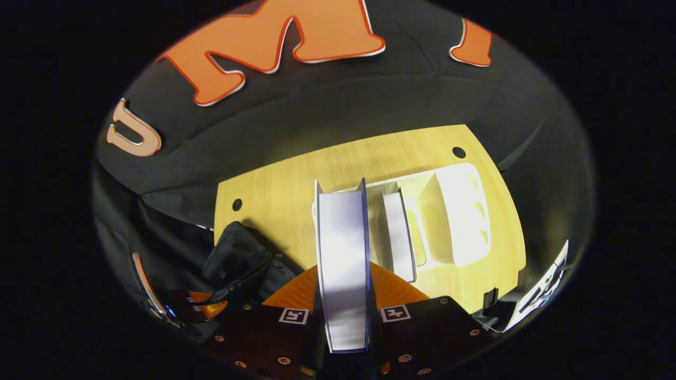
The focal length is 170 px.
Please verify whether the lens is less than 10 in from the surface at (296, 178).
Nope
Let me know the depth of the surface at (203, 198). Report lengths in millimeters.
550 mm
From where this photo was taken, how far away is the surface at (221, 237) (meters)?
0.417 m
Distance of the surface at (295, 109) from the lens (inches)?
12.5 in
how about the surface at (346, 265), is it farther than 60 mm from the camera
Yep
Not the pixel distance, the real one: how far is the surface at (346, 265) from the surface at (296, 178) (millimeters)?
481 mm
